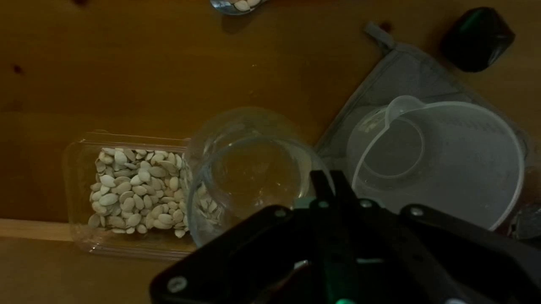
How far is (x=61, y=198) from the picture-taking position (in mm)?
421

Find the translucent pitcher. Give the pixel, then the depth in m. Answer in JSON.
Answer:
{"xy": [443, 164], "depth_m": 0.348}

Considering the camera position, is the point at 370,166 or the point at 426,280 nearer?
the point at 426,280

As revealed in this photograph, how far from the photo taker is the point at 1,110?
0.396 meters

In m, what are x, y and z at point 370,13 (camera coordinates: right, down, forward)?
(0.106, -0.152, 0.334)

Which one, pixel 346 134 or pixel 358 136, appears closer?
pixel 358 136

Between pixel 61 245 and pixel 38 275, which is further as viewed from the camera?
pixel 61 245

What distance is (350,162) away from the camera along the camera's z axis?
307mm

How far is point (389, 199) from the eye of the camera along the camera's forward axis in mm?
365

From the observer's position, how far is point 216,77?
36.4 cm

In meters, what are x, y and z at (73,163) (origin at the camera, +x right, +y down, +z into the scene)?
(-0.258, 0.012, 0.403)

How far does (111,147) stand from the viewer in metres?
0.371

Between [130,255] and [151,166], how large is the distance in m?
0.109

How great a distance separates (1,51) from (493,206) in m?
0.554

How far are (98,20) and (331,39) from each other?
268 mm

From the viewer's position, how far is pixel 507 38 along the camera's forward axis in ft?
0.952

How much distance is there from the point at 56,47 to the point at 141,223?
234 mm

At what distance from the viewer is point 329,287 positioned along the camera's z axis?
0.249 feet
